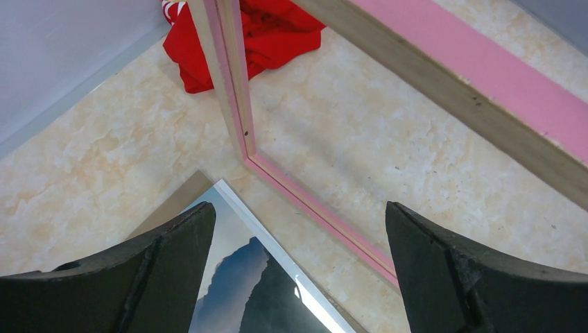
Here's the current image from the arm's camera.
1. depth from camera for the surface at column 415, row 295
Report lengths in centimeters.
10.9 cm
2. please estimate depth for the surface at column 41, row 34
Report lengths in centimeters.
36.4 cm
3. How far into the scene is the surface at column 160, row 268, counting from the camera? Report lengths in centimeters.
9.1 cm
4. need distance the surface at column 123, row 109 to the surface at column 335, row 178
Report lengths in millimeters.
323 mm
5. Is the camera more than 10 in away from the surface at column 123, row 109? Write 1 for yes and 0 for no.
1
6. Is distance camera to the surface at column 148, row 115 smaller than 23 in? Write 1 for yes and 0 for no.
1
